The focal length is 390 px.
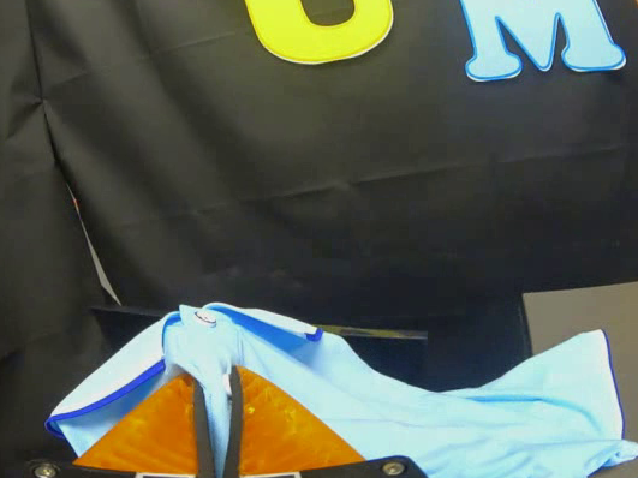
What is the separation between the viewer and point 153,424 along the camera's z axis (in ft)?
0.314

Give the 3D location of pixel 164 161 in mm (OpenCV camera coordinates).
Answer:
(-318, -184, 755)

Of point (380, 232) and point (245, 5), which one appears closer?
point (245, 5)

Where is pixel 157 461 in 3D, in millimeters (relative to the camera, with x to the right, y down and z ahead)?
(-36, 66, 79)

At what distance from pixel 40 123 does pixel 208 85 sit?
38.2 centimetres

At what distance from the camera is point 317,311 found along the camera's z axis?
93.8cm

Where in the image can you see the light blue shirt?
(469, 443)

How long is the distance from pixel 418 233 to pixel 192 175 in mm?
495

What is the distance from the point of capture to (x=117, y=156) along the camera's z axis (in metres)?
0.732

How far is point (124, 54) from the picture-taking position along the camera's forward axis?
2.128 feet

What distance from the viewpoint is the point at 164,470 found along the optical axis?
0.076 meters

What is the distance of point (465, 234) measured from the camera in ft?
2.630

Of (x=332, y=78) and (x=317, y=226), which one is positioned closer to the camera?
(x=332, y=78)

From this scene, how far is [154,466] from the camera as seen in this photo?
7.6cm

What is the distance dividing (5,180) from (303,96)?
2.081ft

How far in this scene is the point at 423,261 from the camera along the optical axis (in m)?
0.847

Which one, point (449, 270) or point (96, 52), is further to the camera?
point (449, 270)

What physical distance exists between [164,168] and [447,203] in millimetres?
594
